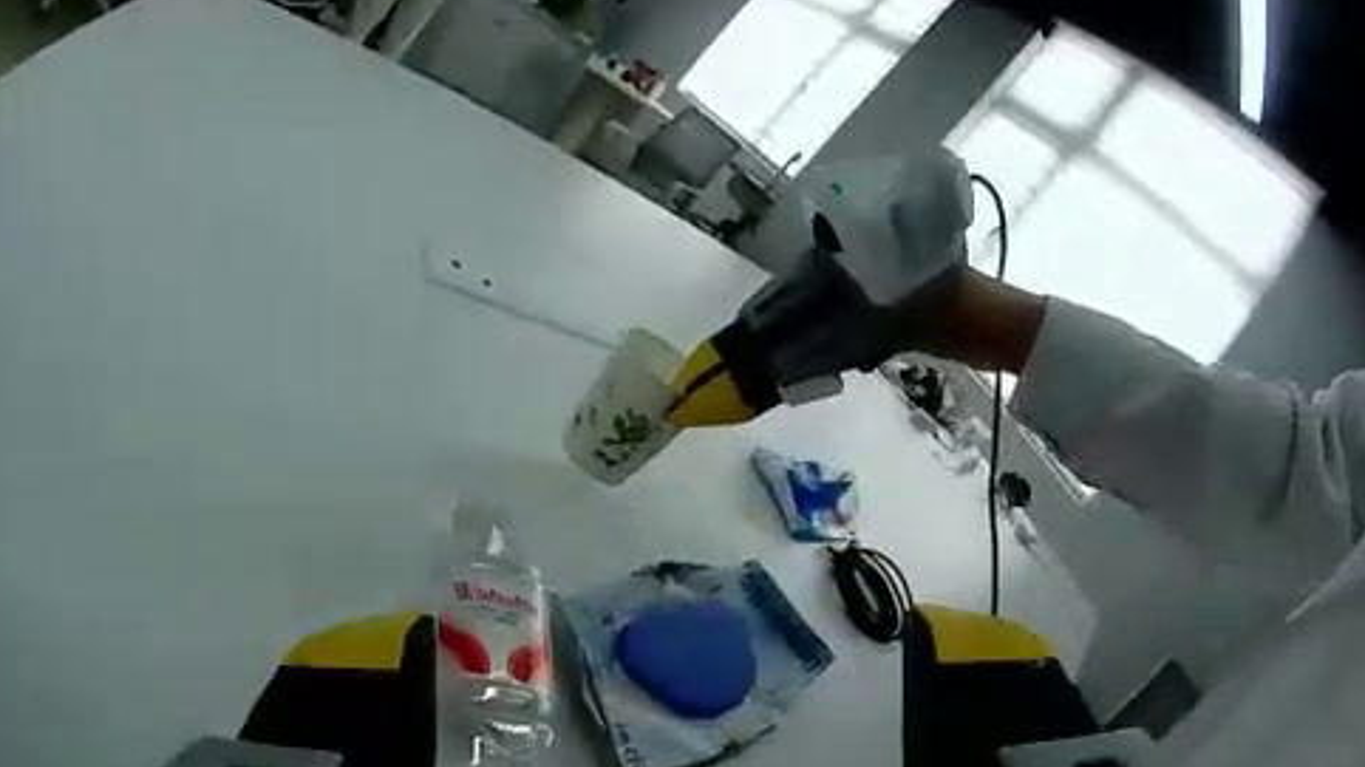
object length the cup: 0.092 m
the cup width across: 0.057 m
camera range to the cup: 0.348 m
